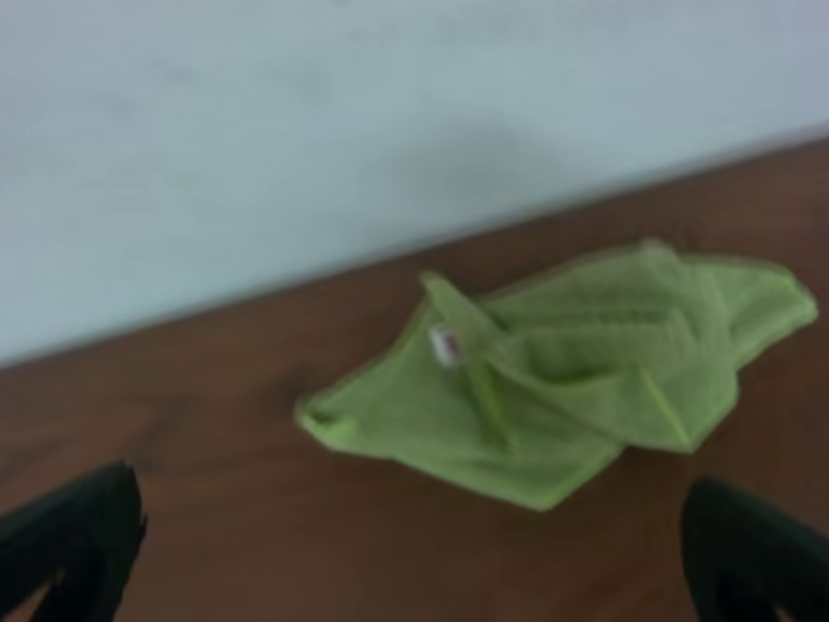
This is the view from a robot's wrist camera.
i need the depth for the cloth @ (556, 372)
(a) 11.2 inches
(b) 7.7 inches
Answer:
a
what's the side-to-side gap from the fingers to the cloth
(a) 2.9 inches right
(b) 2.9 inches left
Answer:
a
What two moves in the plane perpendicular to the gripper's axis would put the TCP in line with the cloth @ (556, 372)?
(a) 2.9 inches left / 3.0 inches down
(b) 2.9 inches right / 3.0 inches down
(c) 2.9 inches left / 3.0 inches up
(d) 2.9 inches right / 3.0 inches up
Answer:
b
